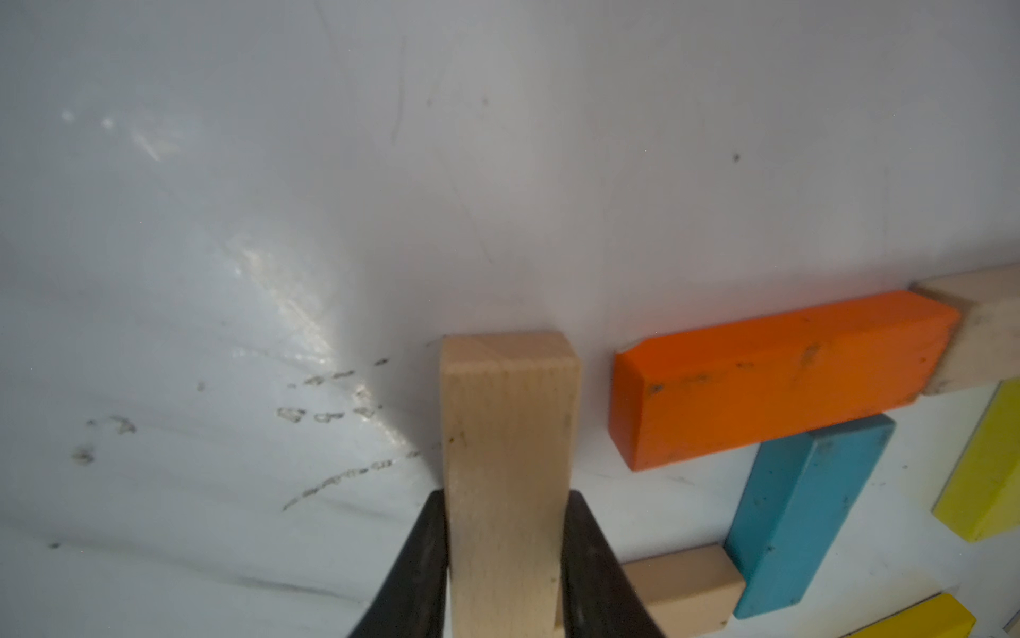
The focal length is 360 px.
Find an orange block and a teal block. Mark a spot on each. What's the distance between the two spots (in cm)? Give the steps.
Orange block: pixel (749, 382), depth ≈ 8.4 cm
Teal block: pixel (813, 468), depth ≈ 10.5 cm
Difference across the image ≈ 4.3 cm
Depth difference = 10.5 - 8.4 = 2.1 cm
Distance = √(difference across the image² + depth difference²) = √(4.3² + 2.1²) = 4.8 cm
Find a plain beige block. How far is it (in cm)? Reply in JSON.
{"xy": [688, 586], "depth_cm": 12.4}
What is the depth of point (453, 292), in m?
0.08
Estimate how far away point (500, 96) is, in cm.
6.3
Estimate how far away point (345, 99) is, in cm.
5.9
